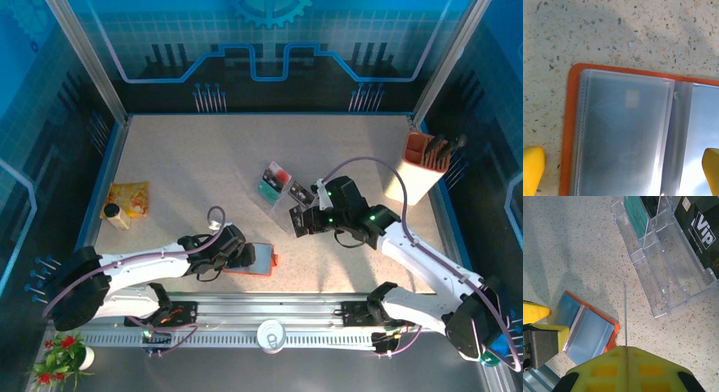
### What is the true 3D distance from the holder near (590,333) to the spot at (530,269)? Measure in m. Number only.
0.25

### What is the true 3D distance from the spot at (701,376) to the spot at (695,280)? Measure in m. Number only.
0.12

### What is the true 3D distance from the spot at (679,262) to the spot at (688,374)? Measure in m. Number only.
0.20

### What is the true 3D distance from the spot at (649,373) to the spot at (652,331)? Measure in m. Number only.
0.17

